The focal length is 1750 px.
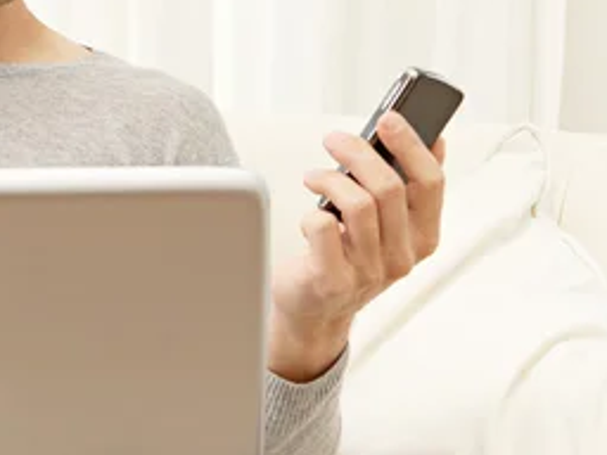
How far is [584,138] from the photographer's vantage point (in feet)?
6.15

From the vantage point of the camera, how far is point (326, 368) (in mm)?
1232

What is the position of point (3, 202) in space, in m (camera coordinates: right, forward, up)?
(-0.13, 0.76, 0.01)

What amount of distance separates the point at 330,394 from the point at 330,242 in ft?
0.57

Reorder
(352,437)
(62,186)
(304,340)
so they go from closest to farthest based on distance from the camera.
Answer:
(62,186) < (304,340) < (352,437)

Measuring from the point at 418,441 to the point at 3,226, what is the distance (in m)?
0.72

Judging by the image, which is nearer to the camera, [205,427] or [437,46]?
[205,427]

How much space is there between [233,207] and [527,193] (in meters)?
0.95

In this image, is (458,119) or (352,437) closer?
(352,437)

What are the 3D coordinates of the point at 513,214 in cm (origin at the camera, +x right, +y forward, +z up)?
(20, 166, 1)

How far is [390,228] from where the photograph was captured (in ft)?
3.60

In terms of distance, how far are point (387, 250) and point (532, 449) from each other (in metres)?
0.36

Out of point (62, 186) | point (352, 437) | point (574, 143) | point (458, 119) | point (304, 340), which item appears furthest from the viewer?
point (458, 119)

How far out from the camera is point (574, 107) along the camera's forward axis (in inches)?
100

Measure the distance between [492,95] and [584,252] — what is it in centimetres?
77

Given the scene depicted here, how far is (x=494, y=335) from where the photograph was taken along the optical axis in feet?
4.92

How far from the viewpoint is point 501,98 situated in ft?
7.95

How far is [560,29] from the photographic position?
2448mm

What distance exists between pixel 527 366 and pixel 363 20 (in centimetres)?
106

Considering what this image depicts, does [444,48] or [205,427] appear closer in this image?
[205,427]

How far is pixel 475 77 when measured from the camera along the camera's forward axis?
2.42 metres

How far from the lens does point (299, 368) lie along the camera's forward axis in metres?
1.22

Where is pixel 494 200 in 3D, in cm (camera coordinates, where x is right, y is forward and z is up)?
(18, 168, 3)
